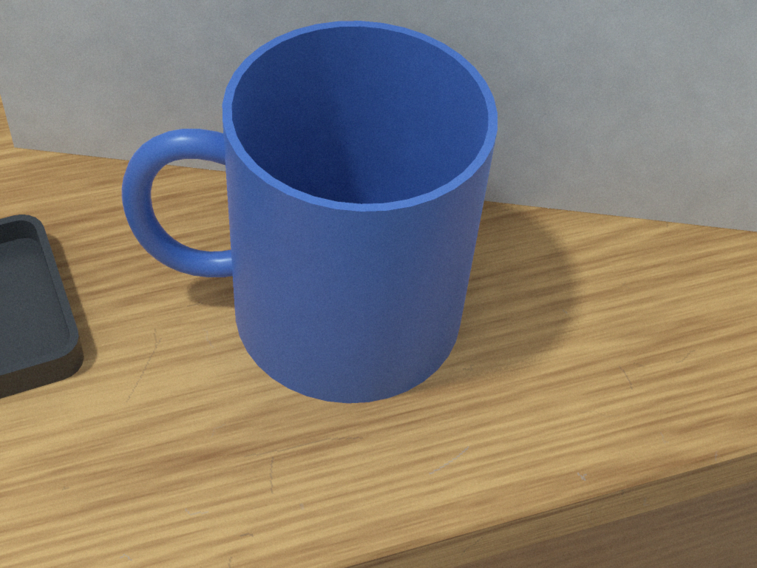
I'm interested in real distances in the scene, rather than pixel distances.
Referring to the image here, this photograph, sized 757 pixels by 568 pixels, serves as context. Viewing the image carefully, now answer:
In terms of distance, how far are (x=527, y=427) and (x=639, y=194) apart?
4.66 inches

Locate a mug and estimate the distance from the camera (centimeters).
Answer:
(327, 260), 35.9 centimeters

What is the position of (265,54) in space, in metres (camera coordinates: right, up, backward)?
(-0.038, 0.076, -0.383)

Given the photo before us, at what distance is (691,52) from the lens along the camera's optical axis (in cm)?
41.7

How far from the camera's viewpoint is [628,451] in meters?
0.416

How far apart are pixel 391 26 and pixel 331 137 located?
0.182 feet

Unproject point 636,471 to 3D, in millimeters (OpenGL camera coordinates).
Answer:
(92, -67, -411)

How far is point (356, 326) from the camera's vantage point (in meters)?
0.385

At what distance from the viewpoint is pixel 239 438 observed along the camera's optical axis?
410 millimetres

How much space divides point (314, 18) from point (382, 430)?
0.500ft

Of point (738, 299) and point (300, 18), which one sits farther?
point (738, 299)

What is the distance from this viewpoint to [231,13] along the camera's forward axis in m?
0.425

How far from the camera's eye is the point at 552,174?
1.550 ft

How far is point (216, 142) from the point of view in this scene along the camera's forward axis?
14.77 inches

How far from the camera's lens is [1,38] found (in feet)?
1.460

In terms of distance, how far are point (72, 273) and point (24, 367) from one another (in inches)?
2.21
